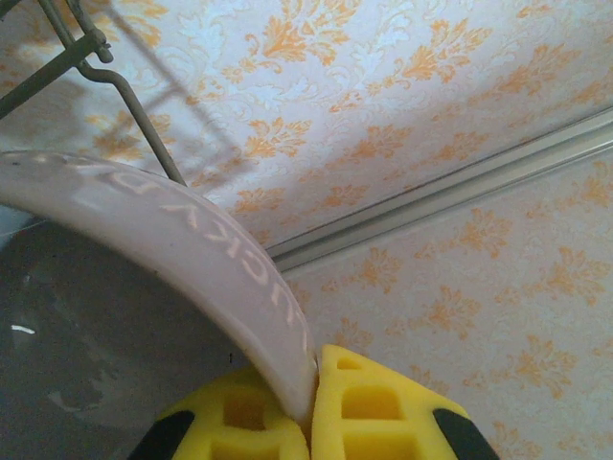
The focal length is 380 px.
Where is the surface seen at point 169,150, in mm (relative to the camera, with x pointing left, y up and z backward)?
(95, 51, -251)

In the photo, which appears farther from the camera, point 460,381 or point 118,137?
point 460,381

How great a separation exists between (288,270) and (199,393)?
0.426 m

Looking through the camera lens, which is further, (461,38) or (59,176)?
(461,38)

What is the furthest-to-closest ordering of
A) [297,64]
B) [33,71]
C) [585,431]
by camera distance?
[585,431] > [297,64] > [33,71]

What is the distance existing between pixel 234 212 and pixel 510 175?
286 mm

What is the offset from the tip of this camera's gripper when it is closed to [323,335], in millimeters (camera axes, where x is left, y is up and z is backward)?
(-16, -100, -371)

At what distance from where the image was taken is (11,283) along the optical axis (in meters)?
0.096

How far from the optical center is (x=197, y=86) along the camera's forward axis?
0.207m

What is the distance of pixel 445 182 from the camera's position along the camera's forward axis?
40.5 centimetres

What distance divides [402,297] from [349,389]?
37.9 cm

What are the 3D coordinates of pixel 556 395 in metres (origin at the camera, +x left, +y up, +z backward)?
(-0.236, -0.162, -0.357)

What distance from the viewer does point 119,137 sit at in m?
0.225

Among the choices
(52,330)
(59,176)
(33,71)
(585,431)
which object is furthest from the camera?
(585,431)

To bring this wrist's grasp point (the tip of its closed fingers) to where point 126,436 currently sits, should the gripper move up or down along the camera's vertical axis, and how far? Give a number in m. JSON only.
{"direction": "down", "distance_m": 0.029}

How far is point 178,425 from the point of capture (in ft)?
0.195

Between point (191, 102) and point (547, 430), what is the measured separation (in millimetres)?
422

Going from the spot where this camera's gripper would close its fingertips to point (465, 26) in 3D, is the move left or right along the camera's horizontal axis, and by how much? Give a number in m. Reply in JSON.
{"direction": "right", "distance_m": 0.090}

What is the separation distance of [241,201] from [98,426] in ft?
0.823

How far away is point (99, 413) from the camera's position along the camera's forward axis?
11.3 centimetres

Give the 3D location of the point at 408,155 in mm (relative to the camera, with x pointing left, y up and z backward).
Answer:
(-92, 67, -351)

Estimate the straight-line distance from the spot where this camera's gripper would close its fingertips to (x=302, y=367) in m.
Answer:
0.027

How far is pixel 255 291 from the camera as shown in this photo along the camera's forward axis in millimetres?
64

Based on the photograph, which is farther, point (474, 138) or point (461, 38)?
point (474, 138)

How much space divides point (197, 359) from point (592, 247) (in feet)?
1.329

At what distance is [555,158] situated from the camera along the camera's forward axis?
0.374 meters

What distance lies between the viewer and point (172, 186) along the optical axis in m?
0.068
